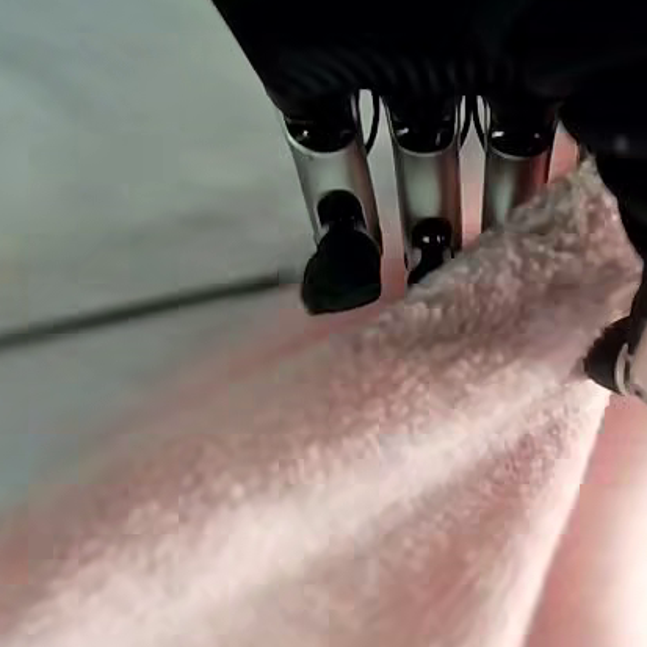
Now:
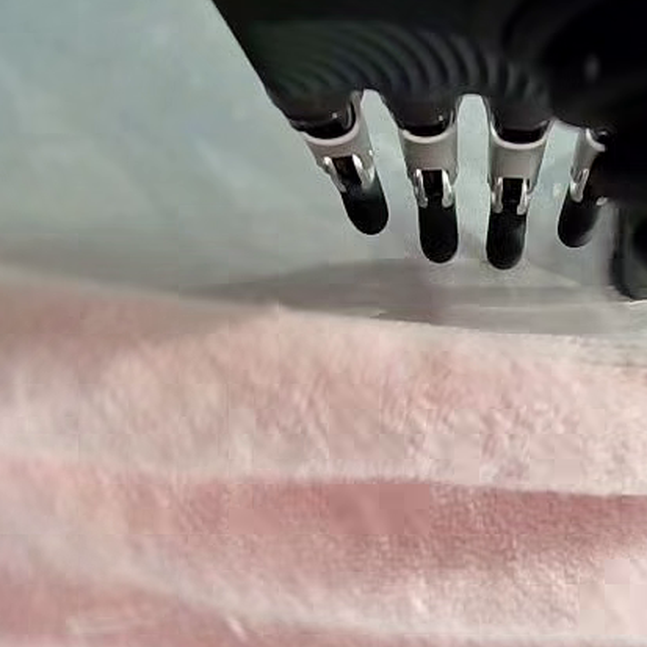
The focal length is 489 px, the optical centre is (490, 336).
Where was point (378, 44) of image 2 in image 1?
on the gripper
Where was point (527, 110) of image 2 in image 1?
on the gripper
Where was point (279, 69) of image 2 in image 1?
on the gripper
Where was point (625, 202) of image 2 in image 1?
on the gripper
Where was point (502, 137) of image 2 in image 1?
on the gripper
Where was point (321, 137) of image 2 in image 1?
on the gripper
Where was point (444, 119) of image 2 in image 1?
on the gripper
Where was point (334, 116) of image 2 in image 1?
on the gripper
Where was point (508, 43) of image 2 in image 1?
on the gripper
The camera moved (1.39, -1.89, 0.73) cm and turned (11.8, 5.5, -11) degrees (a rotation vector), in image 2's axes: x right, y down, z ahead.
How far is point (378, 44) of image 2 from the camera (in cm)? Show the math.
In image 1: it moves with the camera, so can't triangulate
Depth: about 7.7 cm
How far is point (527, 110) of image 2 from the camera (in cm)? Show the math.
In image 1: it moves with the camera, so can't triangulate
Depth: about 9.8 cm
